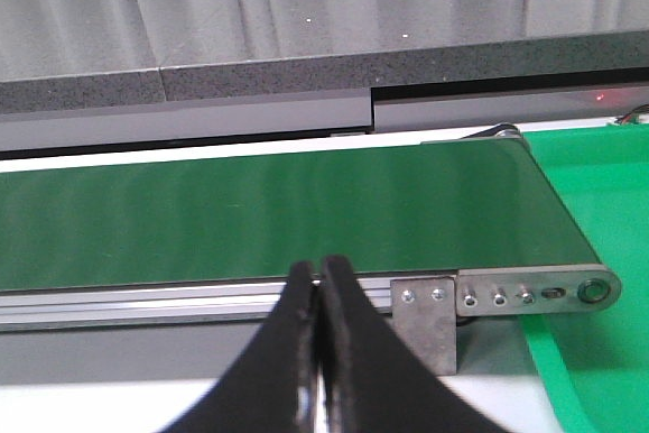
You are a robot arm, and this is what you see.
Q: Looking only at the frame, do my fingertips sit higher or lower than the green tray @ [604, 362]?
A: Higher.
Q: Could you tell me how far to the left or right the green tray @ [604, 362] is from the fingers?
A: Right by 159 mm.
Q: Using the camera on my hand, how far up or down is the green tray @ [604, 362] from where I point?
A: Down by 150 mm.
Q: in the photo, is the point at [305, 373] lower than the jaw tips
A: Yes.
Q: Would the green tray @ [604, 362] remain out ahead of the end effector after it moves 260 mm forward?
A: No.
